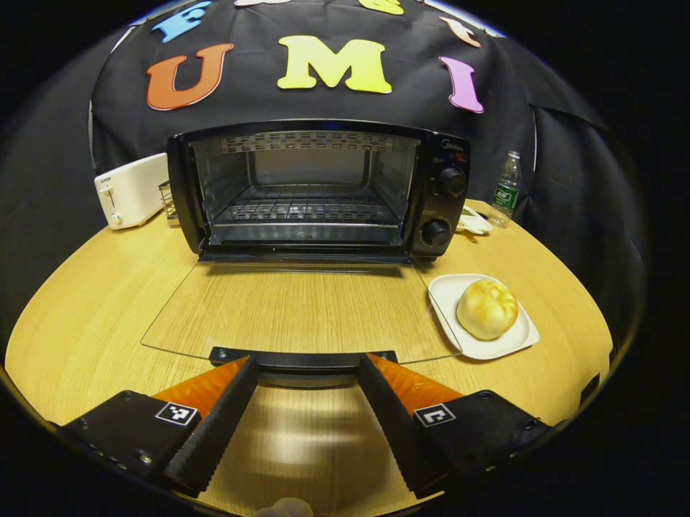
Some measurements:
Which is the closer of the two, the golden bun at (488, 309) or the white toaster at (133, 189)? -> The golden bun is nearer.
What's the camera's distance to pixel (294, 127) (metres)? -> The camera is 0.170 m from pixel (294, 127).
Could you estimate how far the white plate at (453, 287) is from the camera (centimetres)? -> The depth is 25.4 cm.
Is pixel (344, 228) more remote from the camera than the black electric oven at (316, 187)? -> no
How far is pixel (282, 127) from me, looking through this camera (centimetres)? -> Looks like 16.9 cm.
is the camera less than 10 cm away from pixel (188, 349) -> no
